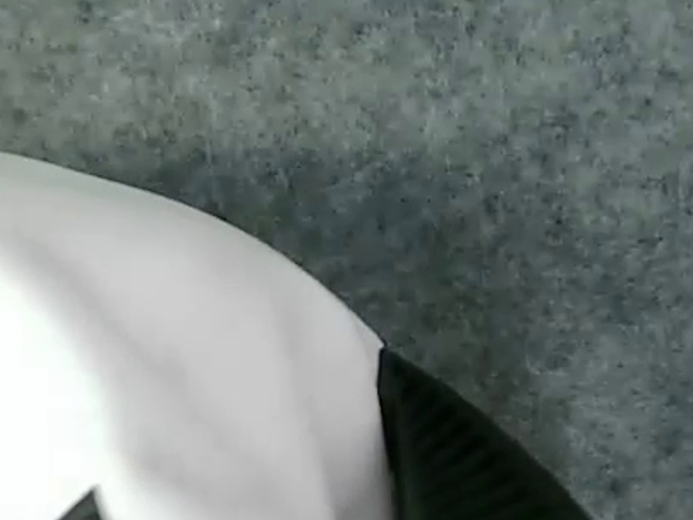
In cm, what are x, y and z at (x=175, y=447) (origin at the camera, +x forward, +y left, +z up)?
(9.7, 2.1, -2.3)

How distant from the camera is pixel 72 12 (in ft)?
0.50

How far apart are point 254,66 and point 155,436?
0.08 m

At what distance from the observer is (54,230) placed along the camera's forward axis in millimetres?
114

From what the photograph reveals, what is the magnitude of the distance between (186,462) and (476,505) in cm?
3.6

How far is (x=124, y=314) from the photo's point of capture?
108 millimetres

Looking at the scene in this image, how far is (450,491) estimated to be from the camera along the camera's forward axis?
97 millimetres

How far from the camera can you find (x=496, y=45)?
14.3 cm

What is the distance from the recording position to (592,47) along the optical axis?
14.0cm

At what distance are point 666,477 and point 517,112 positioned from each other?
75 mm

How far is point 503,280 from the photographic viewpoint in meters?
0.15

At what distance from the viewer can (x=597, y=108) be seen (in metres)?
0.14

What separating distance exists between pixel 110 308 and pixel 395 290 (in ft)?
0.20

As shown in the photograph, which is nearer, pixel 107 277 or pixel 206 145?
pixel 107 277

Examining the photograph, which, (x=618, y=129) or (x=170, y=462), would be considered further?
(x=618, y=129)

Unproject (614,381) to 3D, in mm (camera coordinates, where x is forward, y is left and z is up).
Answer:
(147, -51, -23)

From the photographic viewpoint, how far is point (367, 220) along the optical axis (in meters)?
0.15

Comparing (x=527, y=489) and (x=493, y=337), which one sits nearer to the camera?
(x=527, y=489)

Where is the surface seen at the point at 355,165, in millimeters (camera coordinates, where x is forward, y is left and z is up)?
(150, -2, 18)

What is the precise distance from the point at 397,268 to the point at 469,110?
1.29 inches

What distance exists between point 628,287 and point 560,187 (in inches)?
0.89
